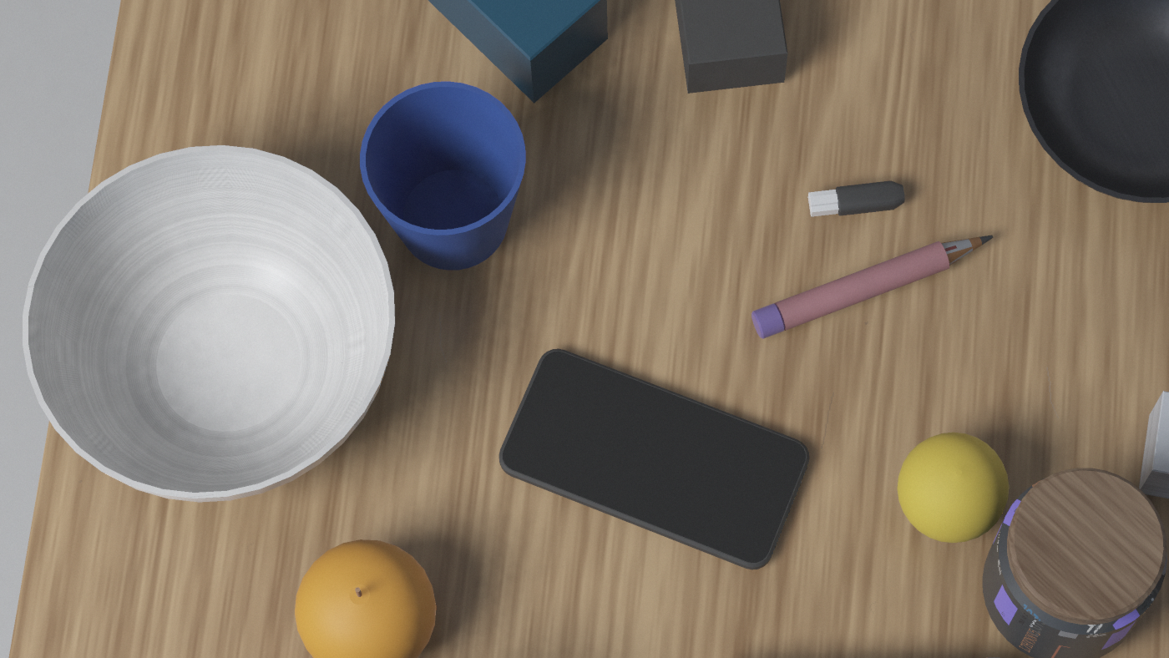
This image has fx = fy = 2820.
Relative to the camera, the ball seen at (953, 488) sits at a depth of 4.7 ft.
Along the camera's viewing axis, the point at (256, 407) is 4.9 ft out.
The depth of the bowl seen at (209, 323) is 5.0 ft.
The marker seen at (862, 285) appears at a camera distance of 4.9 ft.
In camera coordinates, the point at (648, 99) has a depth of 5.1 ft.
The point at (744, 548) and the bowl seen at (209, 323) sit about 1.0 ft from each other.
